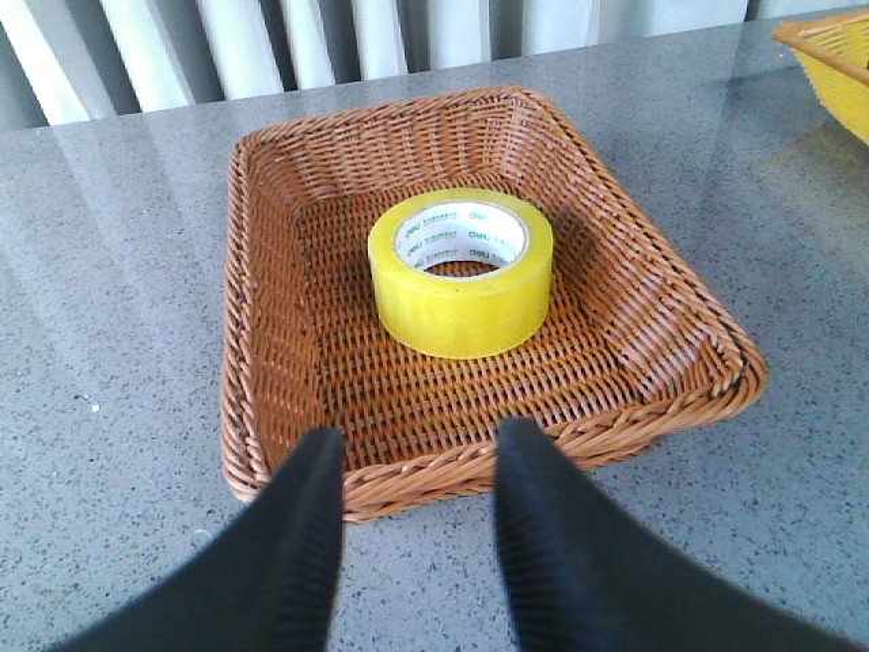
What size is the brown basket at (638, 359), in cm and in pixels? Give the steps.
True span ≈ 24.1 cm
Edges: (226, 344), (668, 242)
Span in the image = √((668 − 226)² + (344 − 242)²) = 454 px
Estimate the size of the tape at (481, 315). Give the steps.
True span ≈ 10.2 cm
Edges: (372, 273), (550, 273)
Span in the image = 550 − 372 = 178 px
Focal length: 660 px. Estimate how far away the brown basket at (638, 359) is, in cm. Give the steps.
Distance from the camera = focal length × true span ÷ span in the image = 660 × 24.1 ÷ 454 = 35.0 cm
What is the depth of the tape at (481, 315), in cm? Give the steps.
Distance from the camera = focal length × true span ÷ span in the image = 660 × 10.2 ÷ 178 = 37.8 cm
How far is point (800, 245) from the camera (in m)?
0.464
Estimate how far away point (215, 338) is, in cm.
43.3
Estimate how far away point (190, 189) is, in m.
0.577
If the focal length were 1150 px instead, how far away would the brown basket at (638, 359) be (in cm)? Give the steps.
Distance from the camera = focal length × true span ÷ span in the image = 1150 × 24.1 ÷ 454 = 61.0 cm
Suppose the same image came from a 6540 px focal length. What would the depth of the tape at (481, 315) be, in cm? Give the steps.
Distance from the camera = focal length × true span ÷ span in the image = 6540 × 10.2 ÷ 178 = 374.8 cm
